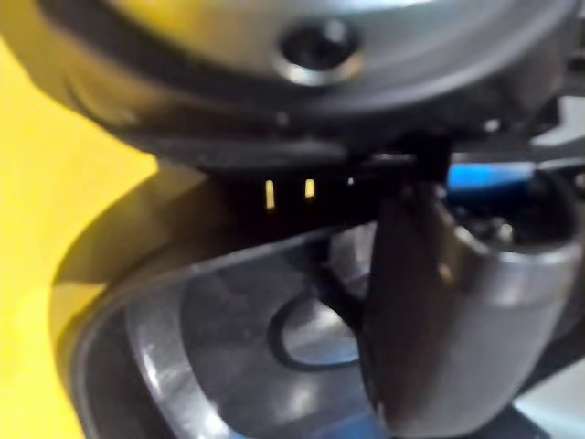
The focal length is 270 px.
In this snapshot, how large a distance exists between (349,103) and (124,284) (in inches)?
3.64

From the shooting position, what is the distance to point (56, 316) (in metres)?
0.090

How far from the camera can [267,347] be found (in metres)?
0.140

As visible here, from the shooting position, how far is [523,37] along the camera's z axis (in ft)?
0.148

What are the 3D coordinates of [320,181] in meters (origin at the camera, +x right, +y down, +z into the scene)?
(0.006, -0.019, 0.097)

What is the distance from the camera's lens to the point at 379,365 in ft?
0.230

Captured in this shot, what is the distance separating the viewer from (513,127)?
0.066 m

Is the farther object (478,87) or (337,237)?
(337,237)

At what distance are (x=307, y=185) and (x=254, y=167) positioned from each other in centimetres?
2.4

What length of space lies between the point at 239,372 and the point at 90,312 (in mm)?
78

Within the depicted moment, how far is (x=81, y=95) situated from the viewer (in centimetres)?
6.2

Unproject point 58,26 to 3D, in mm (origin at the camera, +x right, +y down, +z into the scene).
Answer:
(-43, -36, 46)

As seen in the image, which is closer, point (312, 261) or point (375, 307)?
point (375, 307)

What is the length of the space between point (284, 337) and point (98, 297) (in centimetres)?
8.2

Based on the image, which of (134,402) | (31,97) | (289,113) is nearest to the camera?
(289,113)

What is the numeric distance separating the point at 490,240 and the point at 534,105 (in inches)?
1.71

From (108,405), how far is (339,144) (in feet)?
0.383

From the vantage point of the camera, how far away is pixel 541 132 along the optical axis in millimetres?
70

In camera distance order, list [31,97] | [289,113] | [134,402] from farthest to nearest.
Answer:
[134,402] → [31,97] → [289,113]

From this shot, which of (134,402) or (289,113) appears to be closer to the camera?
(289,113)

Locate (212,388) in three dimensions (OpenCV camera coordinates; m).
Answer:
(-0.047, 0.079, 0.139)

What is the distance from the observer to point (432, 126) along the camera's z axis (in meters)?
0.065

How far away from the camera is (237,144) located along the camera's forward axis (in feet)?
0.200
